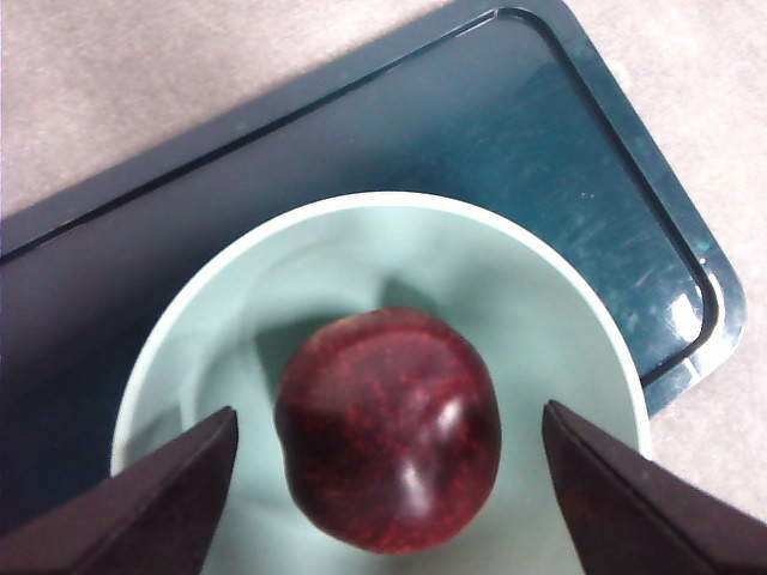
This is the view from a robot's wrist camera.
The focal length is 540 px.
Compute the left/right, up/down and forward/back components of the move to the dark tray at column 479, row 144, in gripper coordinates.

3.1cm to the right; 5.1cm up; 10.0cm forward

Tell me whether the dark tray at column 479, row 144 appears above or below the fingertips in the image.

above

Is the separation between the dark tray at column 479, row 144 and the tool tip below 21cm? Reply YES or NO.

YES

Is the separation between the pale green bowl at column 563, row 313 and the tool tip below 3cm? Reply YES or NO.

NO

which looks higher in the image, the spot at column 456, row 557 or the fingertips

the fingertips

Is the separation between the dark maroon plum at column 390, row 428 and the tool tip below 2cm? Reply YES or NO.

YES

